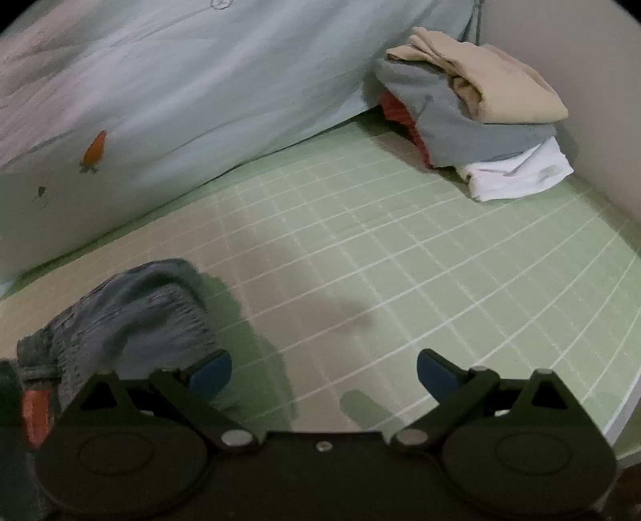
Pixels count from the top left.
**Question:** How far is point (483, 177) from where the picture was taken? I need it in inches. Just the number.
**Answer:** 13.2

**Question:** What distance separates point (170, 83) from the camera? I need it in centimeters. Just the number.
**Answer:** 29.7

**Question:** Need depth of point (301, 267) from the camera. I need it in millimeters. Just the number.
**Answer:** 310

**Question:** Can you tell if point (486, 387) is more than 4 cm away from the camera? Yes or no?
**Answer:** yes

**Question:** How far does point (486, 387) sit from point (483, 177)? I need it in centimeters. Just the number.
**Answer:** 34.6

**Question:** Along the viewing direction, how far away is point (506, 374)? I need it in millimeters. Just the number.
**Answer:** 206

